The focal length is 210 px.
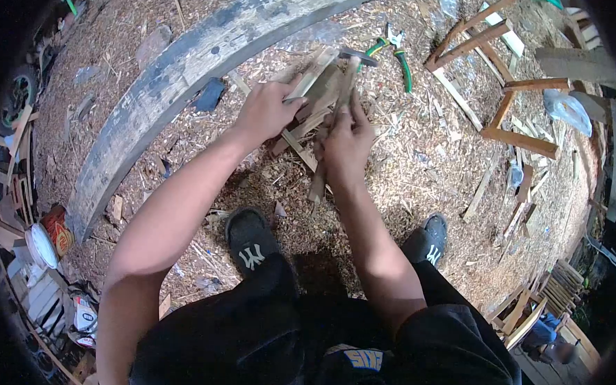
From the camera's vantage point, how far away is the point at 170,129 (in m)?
0.371

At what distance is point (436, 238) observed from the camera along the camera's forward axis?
0.467m

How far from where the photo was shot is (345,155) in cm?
27.6

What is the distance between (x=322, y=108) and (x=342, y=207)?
0.623 feet

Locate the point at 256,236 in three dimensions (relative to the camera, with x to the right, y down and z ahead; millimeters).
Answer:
(-116, 98, 460)

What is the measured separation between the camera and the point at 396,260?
0.289m

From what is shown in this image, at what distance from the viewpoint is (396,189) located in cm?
45.1

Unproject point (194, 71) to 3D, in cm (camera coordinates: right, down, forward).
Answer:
(-19.8, -21.1, 28.8)

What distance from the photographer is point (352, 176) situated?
281 millimetres

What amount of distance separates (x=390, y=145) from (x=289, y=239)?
30.8 centimetres

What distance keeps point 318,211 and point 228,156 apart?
259 millimetres

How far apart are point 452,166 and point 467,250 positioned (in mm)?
326

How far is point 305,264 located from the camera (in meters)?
0.508

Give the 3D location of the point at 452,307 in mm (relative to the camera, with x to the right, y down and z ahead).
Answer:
(227, 182, 243)

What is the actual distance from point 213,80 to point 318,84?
0.640ft

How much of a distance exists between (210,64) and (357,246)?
15.15 inches

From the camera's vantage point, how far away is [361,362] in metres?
0.181

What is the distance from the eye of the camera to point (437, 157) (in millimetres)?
429
